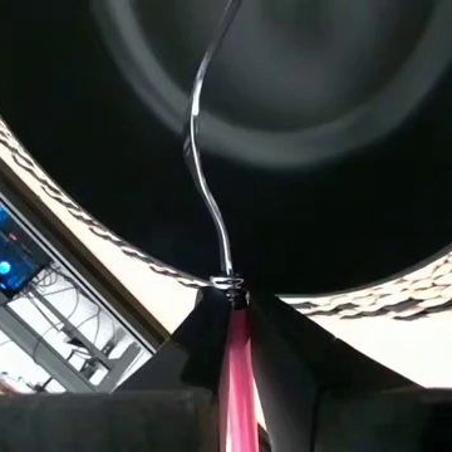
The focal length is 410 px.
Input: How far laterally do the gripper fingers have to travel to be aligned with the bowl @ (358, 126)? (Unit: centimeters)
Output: right 4
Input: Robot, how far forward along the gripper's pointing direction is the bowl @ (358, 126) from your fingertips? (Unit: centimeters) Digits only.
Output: 4
